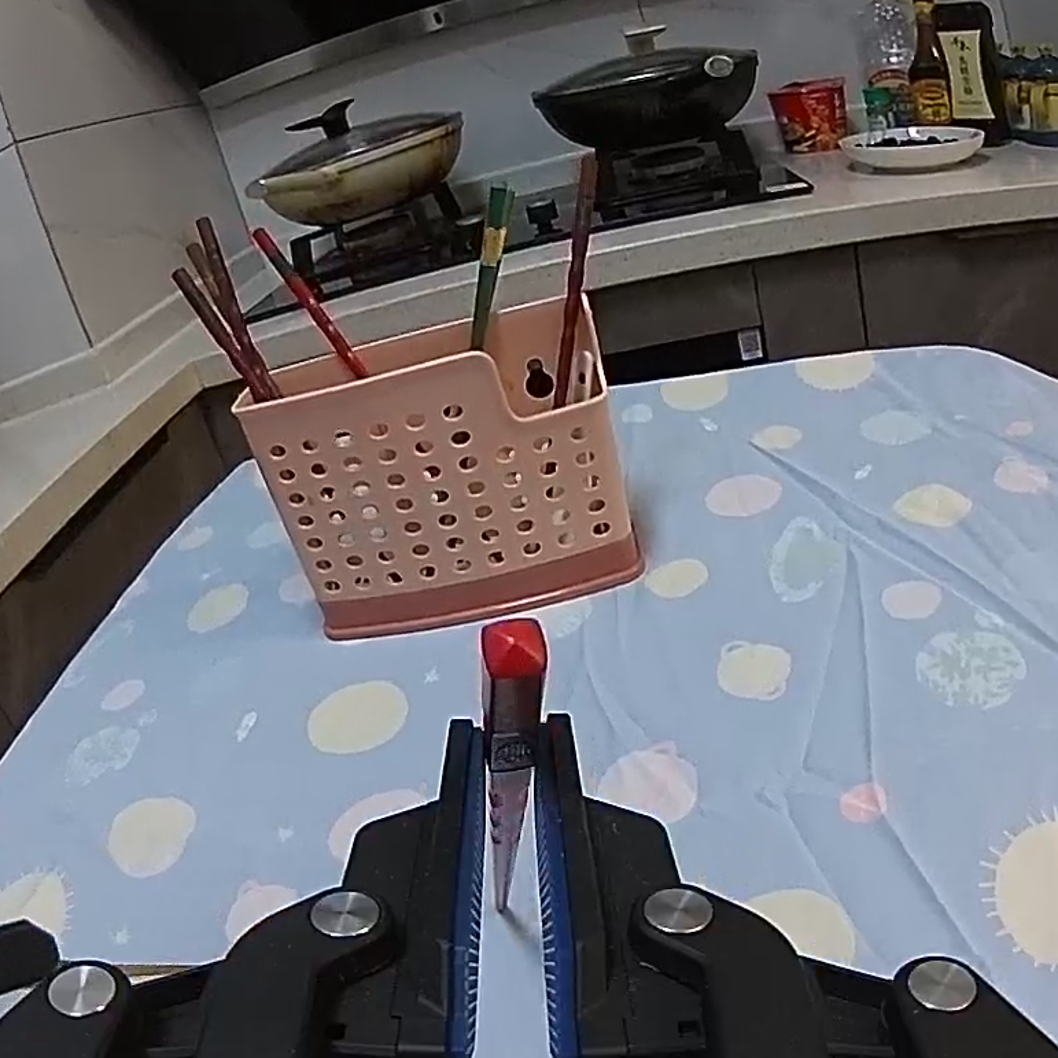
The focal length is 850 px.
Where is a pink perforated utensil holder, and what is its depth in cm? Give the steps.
Position in the image: (435, 491)
Opposite edges: (280, 514), (614, 437)
Span in the image = sqrt((614 - 280)**2 + (514 - 437)**2) = 343 px
Physical span ~ 17.9 cm
Distance from the camera = focal length * physical span / span in the image = 850 * 17.9 / 343 = 44.4 cm
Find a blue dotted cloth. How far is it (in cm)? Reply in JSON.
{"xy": [915, 684], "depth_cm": 33.3}
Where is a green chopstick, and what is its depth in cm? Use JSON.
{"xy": [489, 257], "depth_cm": 40.6}
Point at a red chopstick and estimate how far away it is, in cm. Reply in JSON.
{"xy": [305, 294], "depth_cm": 44.2}
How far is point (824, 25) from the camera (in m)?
1.176
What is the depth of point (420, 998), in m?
0.068
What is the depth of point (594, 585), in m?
0.455
